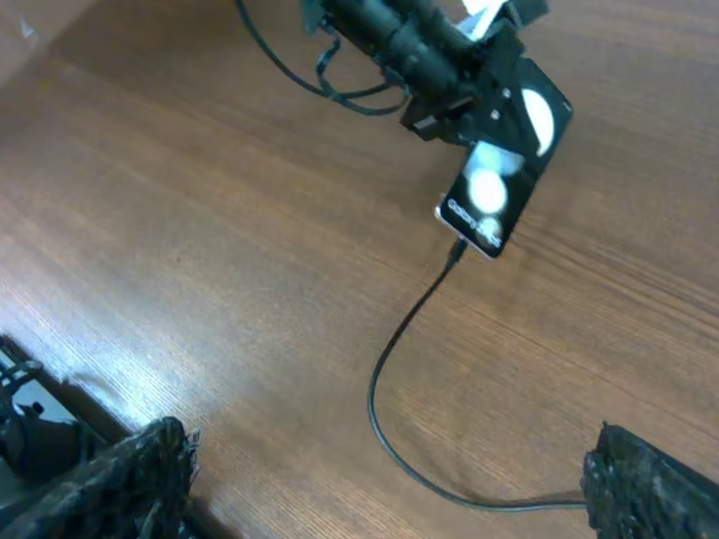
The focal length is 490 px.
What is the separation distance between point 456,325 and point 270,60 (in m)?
0.433

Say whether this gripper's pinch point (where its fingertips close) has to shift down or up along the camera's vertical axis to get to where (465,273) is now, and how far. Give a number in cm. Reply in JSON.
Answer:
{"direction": "up", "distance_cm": 3.1}

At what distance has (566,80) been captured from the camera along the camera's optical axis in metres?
0.494

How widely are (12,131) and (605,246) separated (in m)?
0.766

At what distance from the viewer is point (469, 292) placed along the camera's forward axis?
0.414m

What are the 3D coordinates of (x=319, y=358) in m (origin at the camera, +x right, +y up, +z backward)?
(-0.033, -0.077, -0.422)

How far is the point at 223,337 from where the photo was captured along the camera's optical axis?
45.6 centimetres

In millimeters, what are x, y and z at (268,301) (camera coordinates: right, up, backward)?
(-84, -30, -462)

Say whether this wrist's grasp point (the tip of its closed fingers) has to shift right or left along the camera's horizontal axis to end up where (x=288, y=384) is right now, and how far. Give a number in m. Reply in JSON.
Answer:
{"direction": "left", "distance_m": 0.066}

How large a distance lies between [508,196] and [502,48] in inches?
4.69

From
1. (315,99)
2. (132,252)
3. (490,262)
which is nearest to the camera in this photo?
(490,262)

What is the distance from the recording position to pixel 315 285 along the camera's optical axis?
45.7 cm

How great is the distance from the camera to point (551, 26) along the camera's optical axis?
535 millimetres

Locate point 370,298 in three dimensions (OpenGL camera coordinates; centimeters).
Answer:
(1.1, -2.6, -43.6)

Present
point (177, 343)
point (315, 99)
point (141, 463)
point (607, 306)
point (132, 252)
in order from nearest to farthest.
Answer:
1. point (141, 463)
2. point (607, 306)
3. point (177, 343)
4. point (132, 252)
5. point (315, 99)

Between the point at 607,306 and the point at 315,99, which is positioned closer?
the point at 607,306

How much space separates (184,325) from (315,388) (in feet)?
0.493

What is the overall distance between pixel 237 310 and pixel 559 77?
0.408m

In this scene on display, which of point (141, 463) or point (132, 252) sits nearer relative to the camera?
point (141, 463)

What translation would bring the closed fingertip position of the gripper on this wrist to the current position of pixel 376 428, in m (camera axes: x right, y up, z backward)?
(0.007, -0.091, -0.287)

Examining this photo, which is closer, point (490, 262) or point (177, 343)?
point (490, 262)

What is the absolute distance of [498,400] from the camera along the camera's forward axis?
368 mm

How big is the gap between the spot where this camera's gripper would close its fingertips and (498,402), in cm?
29.8

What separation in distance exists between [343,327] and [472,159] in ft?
0.595

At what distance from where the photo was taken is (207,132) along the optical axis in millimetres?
596

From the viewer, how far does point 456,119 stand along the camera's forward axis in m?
0.364

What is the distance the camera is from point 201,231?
20.61 inches
